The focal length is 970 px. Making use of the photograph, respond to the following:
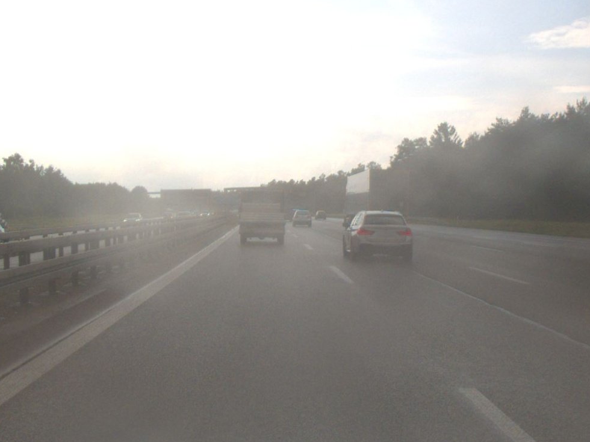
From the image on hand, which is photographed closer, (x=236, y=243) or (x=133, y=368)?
(x=133, y=368)

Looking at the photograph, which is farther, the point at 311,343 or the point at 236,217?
the point at 236,217

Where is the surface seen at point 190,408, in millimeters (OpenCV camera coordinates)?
(-803, 1372, 7472)

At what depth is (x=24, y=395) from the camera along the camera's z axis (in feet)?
27.2

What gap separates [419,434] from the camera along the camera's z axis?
6.76 m

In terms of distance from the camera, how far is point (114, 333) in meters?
12.0

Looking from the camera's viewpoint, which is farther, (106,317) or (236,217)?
(236,217)

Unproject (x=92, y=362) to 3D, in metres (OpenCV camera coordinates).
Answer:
(-2.01, 1.35, 9.68)

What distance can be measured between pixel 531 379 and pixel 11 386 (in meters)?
4.64

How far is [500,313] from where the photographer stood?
1492 cm

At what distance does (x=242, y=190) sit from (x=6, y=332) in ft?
104

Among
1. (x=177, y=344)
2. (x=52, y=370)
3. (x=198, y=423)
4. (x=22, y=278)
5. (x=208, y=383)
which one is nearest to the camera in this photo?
(x=198, y=423)

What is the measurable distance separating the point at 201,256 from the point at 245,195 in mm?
12300

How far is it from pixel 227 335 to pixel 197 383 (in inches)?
123

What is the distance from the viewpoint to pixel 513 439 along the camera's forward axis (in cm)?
653

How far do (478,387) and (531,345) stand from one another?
2.76m

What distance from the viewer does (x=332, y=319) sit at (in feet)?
44.1

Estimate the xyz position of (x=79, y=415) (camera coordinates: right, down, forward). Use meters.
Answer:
(-1.59, 1.36, 7.17)

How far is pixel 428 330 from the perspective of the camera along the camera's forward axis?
1251cm

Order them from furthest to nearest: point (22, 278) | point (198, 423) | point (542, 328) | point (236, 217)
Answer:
point (236, 217)
point (22, 278)
point (542, 328)
point (198, 423)

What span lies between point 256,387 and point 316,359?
1691 millimetres

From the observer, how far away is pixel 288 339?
11.6 meters

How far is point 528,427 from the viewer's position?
688cm
